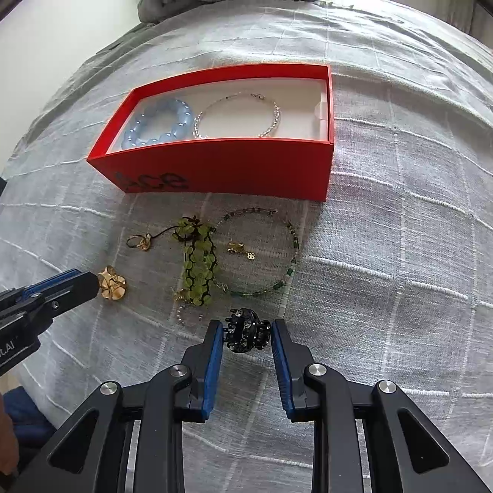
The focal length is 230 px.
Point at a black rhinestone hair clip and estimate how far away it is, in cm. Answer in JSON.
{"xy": [247, 330], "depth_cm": 11.8}
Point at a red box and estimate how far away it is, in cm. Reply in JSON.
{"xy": [224, 167], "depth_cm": 13.4}
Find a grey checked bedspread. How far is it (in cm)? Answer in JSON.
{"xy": [417, 246], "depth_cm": 13.2}
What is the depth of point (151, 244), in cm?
17.0
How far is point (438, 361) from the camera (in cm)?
10.9
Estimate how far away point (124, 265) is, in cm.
17.1
